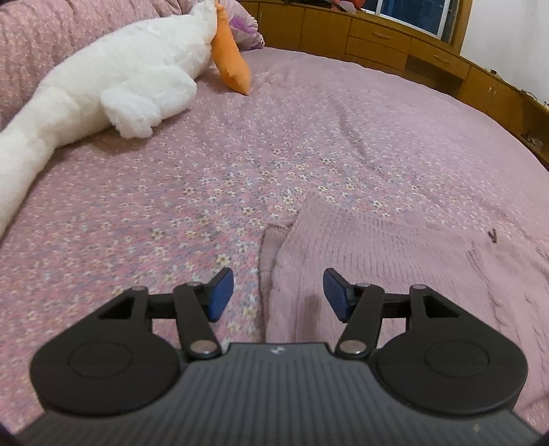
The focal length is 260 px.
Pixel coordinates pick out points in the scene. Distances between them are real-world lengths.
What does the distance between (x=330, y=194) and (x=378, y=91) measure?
2.073 ft

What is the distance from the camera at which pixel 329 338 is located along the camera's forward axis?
0.520ft

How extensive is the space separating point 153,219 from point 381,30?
2177mm

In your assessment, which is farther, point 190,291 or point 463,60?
point 463,60

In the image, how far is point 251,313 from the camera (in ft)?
0.599

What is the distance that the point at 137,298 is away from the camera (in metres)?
0.080

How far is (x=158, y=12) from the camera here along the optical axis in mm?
513

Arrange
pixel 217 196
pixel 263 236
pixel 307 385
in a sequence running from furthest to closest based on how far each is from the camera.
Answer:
pixel 217 196
pixel 263 236
pixel 307 385

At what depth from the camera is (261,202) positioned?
0.276 meters

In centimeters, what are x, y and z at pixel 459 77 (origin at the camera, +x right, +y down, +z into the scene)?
(156.9, -115.9, 154.9)

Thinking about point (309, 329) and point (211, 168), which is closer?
point (309, 329)

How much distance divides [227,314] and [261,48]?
1383 millimetres

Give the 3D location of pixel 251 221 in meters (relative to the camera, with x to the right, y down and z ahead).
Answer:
(-0.027, 0.010, 0.255)

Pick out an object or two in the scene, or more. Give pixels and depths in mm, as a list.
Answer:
- bed (206, 165): 316 mm

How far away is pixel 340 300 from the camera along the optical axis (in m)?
0.106

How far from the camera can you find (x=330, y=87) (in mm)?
653

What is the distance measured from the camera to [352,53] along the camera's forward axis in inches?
67.52

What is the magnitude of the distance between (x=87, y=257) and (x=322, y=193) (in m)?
0.270
